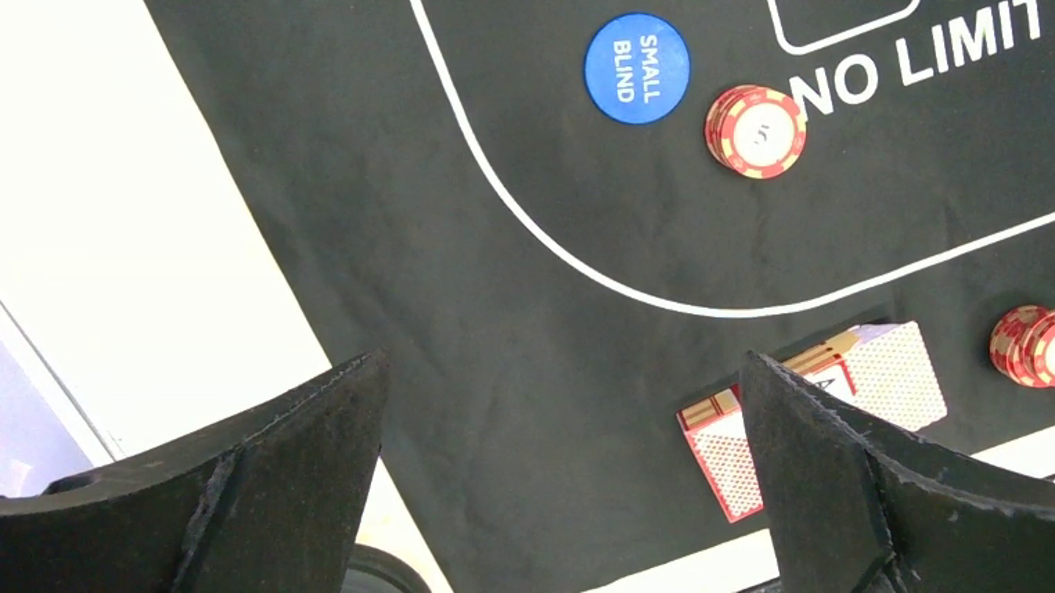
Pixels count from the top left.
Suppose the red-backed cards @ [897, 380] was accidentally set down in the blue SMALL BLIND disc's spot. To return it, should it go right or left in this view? right
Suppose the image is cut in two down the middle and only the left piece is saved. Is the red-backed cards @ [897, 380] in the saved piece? no
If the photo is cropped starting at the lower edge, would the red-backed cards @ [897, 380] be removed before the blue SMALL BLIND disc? yes
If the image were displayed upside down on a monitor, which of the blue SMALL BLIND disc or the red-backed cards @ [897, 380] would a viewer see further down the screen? the blue SMALL BLIND disc
